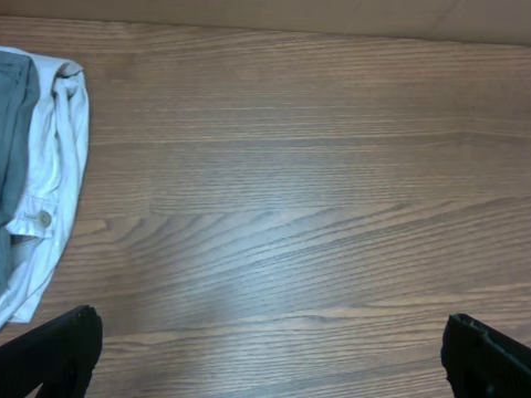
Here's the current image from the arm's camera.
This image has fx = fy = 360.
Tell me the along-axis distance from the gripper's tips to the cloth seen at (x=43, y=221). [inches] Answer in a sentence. Moving straight along its axis, the tool tip reaches the level of the cloth seen at (x=43, y=221) after 9.2 inches.
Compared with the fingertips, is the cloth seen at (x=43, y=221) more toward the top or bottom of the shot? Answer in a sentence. The cloth seen at (x=43, y=221) is nearer the top of the shot than the fingertips.
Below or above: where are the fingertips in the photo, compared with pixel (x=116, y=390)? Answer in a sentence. The fingertips appear above pixel (x=116, y=390) in the photo.
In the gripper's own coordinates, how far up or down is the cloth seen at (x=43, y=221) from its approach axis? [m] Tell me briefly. The gripper should go 0.101 metres down.
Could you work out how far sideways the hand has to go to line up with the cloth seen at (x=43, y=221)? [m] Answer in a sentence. Seen from the wrist camera, the cloth seen at (x=43, y=221) is offset from the fingertips by 0.226 metres to the left.
